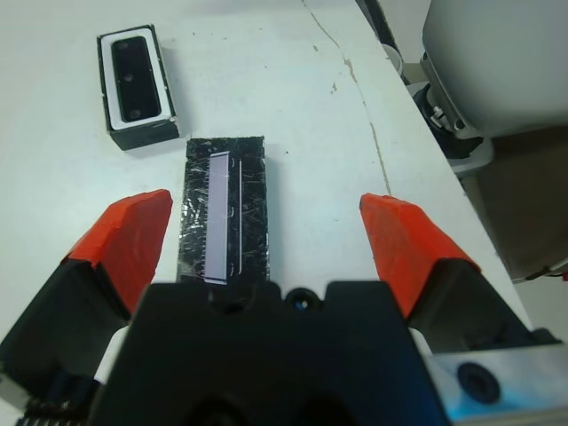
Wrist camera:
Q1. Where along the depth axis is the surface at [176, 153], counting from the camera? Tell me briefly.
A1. Looks like 8 inches.

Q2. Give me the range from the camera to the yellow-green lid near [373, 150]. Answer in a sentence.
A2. I can't find the yellow-green lid in this picture.

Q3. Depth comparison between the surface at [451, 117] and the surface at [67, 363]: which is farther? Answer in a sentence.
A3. It would be the surface at [451, 117].

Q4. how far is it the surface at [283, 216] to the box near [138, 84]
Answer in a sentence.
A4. They're about 6 inches apart.

